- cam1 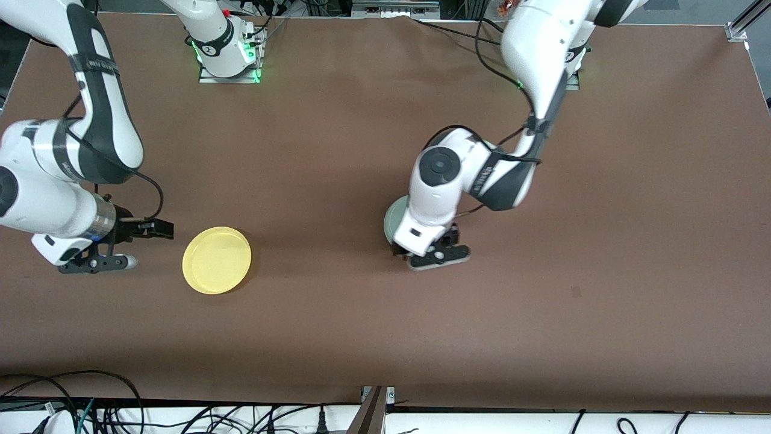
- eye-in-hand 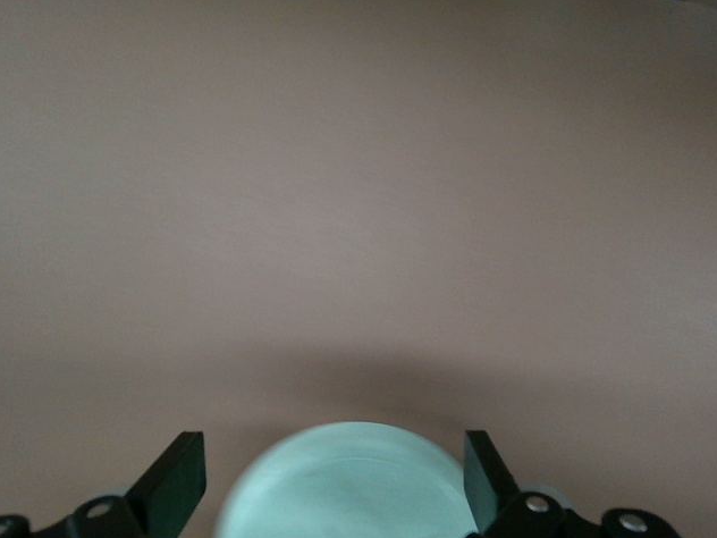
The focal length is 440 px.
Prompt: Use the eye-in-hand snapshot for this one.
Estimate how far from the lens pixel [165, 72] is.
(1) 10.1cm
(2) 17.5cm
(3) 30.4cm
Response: 3

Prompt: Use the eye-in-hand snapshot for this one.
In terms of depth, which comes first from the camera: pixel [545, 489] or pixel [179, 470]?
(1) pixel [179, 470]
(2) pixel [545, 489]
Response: 1

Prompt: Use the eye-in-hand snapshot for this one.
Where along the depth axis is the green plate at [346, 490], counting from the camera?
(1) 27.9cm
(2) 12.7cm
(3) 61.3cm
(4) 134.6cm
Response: 1

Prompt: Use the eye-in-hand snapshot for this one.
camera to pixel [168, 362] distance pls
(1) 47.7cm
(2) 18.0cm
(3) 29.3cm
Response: 3

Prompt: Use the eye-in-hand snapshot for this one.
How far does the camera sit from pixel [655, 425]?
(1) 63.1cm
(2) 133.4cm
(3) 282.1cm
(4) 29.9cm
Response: 4

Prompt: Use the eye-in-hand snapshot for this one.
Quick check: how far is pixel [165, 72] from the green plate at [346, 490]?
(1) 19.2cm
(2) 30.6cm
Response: 2

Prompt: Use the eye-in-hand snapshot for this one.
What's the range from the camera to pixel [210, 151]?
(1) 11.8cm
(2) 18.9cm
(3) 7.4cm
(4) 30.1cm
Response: 4

